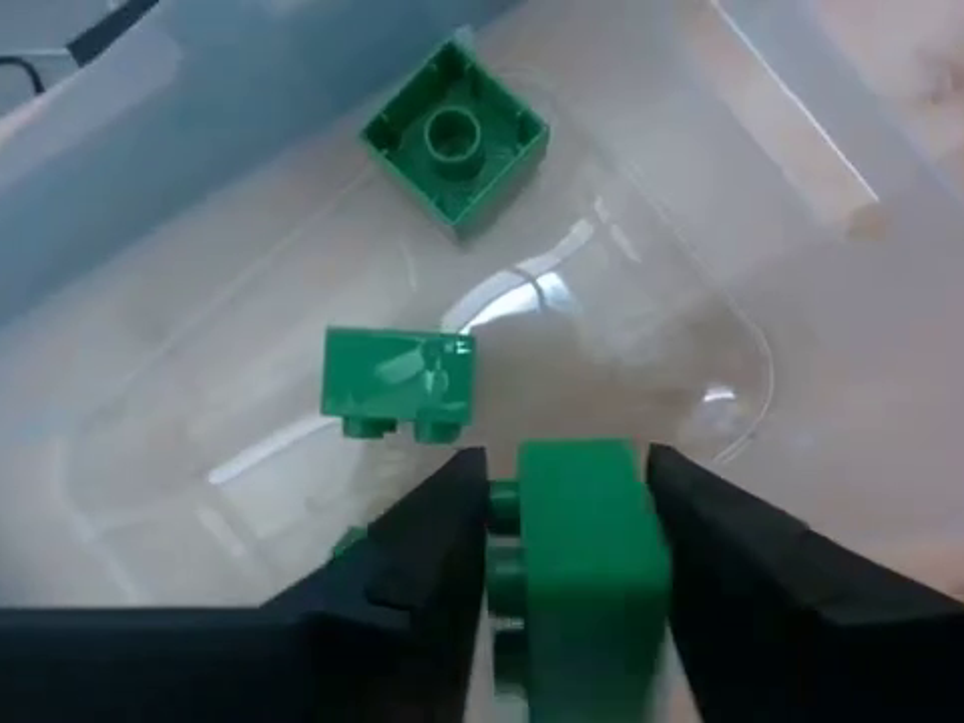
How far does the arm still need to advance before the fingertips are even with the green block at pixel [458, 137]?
Roughly 0.073 meters
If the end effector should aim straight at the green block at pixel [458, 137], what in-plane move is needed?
0.021 meters to the left; 0.054 meters up
